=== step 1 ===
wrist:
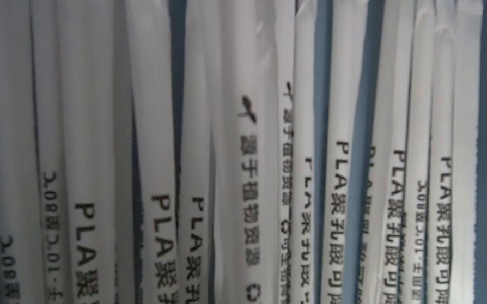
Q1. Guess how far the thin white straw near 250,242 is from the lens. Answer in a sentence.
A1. From the look of it, the thin white straw near 250,242 is 97 millimeters from the camera.

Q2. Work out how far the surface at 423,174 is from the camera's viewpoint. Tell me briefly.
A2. The surface at 423,174 is at a depth of 129 millimeters.

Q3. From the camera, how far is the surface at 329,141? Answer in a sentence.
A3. Looking through the camera, the surface at 329,141 is about 117 millimeters away.

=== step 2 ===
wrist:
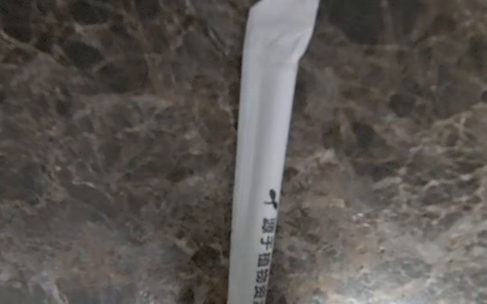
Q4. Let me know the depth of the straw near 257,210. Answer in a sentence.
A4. Along the camera's viewing axis, the straw near 257,210 is 98 millimeters out.

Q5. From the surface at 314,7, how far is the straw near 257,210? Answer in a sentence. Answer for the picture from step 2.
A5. A string stretched from the surface at 314,7 to the straw near 257,210 would measure 49 millimeters.

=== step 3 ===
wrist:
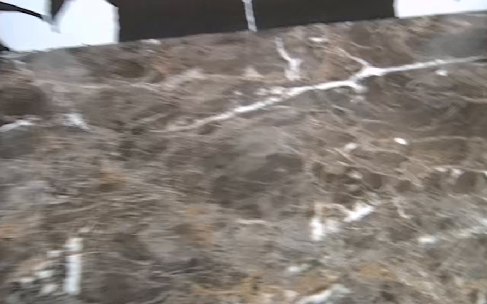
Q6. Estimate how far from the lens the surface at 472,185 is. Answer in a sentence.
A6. The surface at 472,185 has a depth from the camera of 235 millimeters.

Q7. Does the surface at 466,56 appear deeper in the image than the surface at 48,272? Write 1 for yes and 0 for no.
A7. 1

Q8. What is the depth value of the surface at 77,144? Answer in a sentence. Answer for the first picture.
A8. The surface at 77,144 has a depth from the camera of 91 millimeters.

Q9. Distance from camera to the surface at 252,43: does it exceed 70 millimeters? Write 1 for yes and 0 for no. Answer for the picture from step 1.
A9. 1

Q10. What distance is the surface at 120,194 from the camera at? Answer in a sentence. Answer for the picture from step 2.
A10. The distance from the camera to the surface at 120,194 is 99 millimeters.

